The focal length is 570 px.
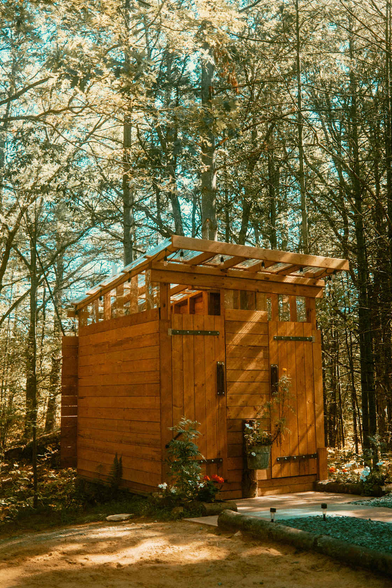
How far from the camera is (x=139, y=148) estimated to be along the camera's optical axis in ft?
36.8

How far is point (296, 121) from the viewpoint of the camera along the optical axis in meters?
9.88

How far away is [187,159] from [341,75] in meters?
3.45

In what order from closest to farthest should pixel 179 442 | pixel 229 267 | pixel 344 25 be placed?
pixel 179 442, pixel 229 267, pixel 344 25

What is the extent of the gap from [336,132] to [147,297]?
205 inches

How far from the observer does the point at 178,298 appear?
341 inches

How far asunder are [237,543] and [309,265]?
3.58 metres

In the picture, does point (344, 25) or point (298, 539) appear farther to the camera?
point (344, 25)

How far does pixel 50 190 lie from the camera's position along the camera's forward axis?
10.3 m

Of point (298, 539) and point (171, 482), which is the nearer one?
point (298, 539)

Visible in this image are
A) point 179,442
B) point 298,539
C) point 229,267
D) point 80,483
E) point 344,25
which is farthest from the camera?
point 344,25

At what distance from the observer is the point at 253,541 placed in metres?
4.49

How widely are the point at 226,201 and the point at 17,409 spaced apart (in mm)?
6770

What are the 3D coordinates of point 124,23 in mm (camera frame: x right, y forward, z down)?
(-1199, 9416, -4537)

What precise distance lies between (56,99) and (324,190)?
6.52 metres

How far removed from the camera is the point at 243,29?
1209 centimetres

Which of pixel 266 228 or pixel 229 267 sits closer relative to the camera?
pixel 229 267

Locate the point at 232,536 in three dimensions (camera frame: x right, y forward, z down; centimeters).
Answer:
(30, 463, 196)

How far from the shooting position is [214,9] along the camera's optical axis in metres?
9.05

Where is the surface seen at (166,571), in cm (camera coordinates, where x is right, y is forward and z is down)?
(-20, 387, 188)

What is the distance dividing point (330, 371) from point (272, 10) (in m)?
7.57

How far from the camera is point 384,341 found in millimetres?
10101

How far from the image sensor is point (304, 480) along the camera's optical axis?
7.19 m
